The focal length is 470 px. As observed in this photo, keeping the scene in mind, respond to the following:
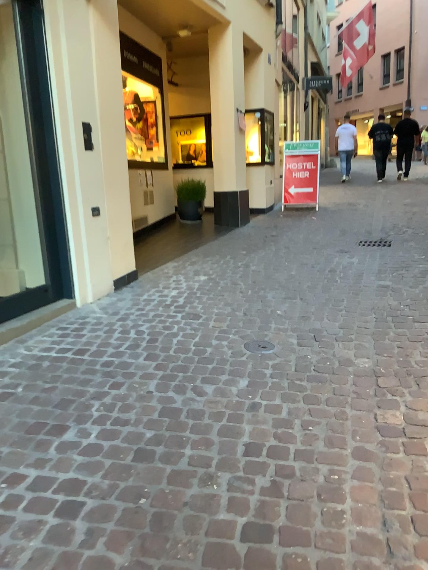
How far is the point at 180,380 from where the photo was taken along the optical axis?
8.26ft

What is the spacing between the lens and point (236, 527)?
5.01ft

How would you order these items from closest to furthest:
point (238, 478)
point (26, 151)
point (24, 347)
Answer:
point (238, 478), point (24, 347), point (26, 151)

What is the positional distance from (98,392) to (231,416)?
0.72m

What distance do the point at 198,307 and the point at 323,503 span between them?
85.4 inches

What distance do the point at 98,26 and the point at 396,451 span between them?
3678 mm

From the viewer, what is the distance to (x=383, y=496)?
1649mm

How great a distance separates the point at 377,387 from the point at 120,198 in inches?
109

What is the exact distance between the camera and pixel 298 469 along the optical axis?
1.79 meters

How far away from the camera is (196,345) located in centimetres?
296

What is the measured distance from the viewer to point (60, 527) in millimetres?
1537

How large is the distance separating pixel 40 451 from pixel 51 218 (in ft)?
6.88

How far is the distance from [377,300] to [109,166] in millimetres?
2443

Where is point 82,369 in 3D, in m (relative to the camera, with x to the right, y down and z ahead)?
(-0.74, 0.51, 2.66)

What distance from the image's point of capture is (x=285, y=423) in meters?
2.10

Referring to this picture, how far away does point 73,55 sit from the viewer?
3.53m

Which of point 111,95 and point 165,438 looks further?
point 111,95

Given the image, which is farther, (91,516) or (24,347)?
(24,347)

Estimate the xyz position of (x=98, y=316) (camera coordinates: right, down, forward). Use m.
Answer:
(-0.86, 0.28, 3.51)

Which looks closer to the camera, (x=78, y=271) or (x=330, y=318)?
(x=330, y=318)

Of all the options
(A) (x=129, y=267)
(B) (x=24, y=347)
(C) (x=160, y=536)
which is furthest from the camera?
(A) (x=129, y=267)

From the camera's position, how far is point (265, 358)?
275cm

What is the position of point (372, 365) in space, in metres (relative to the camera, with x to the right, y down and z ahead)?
(0.88, 0.48, 2.61)
